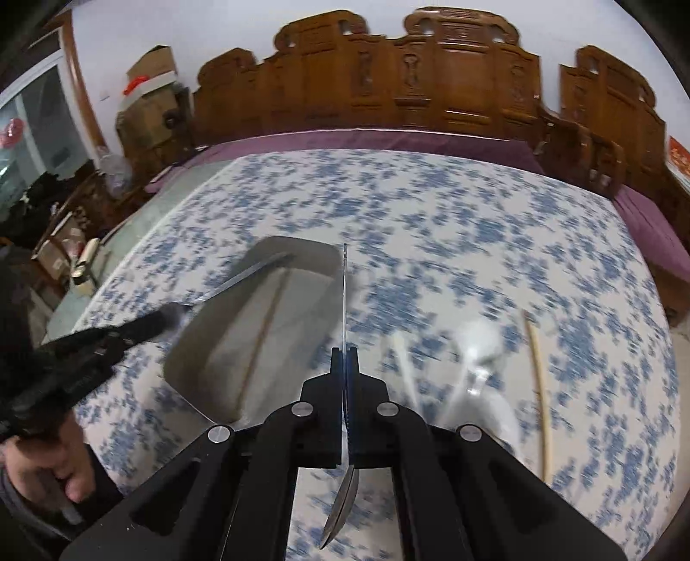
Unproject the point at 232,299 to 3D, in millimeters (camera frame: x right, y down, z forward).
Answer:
(-131, 10, 295)

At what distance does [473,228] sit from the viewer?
1.151 ft

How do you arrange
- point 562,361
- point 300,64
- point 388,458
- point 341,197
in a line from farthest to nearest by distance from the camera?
point 300,64 > point 341,197 > point 562,361 > point 388,458

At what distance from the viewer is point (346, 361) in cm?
11.3

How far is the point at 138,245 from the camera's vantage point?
50.0cm

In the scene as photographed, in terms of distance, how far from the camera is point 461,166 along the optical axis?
486mm

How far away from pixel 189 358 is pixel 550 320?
0.41 meters

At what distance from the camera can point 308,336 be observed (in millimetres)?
275

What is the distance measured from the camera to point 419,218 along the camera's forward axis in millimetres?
380

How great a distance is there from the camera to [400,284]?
0.30 meters

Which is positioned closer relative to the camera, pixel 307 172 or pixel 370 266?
pixel 370 266

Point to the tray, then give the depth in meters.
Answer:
(297, 253), 0.319 meters

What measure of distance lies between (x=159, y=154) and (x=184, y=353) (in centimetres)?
179.7

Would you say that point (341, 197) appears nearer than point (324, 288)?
No

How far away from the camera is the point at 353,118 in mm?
1101

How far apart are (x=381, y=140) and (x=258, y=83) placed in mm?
904

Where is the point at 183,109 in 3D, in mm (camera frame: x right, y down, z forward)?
(-1177, -1337, 1349)

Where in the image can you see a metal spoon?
(345, 294)

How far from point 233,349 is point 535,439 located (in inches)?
12.82
